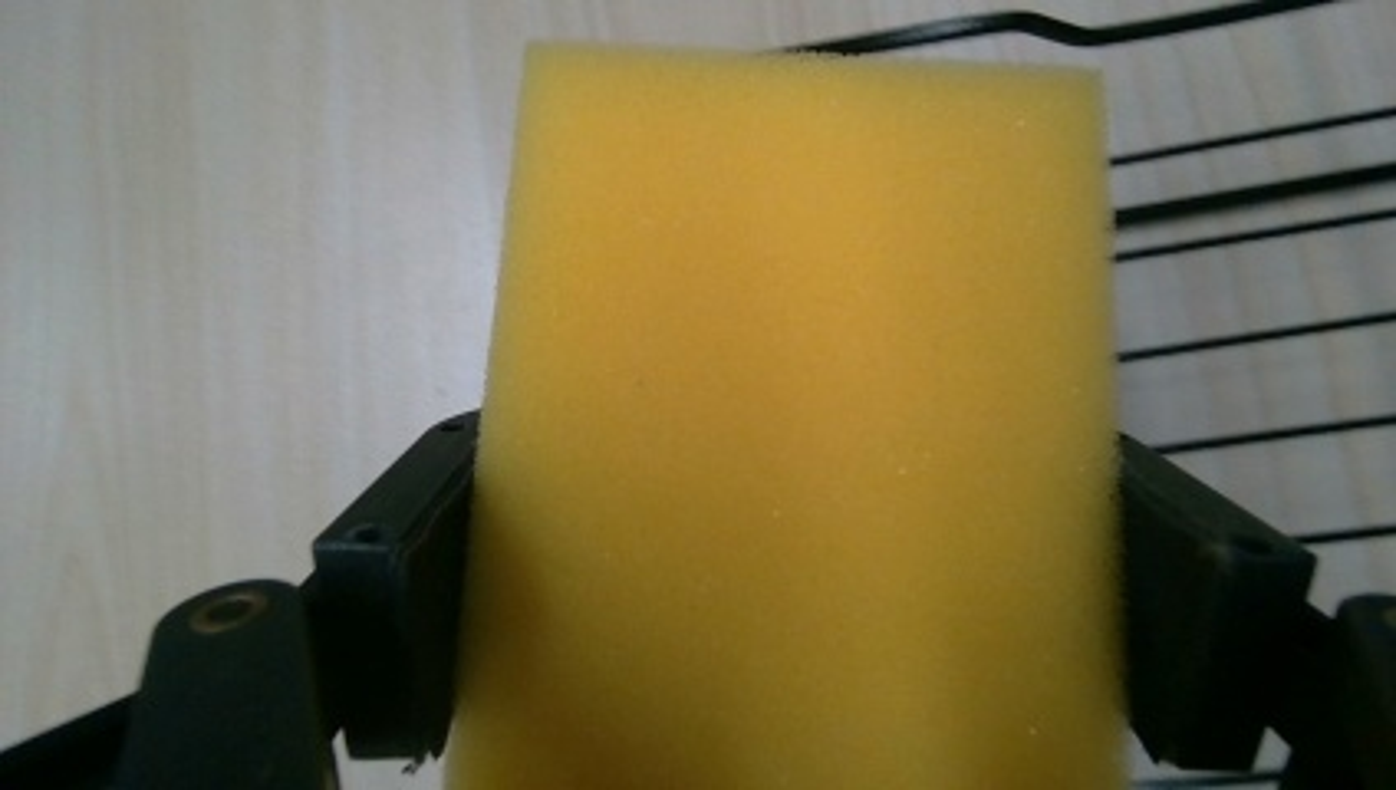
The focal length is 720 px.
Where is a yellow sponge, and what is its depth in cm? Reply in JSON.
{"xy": [791, 600], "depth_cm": 6.5}
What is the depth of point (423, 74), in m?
0.192
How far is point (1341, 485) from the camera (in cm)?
14.8
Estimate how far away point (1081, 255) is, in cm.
7.1
